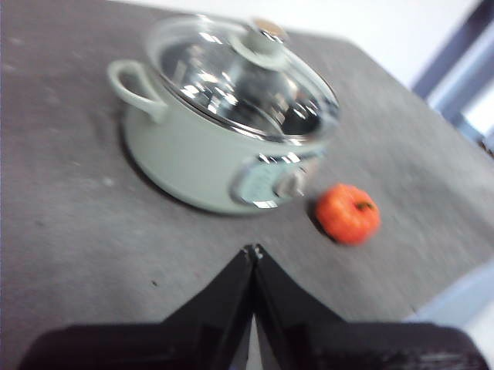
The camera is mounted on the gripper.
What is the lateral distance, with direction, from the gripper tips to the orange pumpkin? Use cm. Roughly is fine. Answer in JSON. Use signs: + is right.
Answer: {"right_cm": 12}
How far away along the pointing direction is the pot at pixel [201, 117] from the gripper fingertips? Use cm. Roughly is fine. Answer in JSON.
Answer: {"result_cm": 21}
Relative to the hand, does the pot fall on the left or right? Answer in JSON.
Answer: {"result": "left"}
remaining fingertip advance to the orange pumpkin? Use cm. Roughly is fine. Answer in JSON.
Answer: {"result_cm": 29}
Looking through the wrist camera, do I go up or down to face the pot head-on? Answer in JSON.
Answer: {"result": "up"}
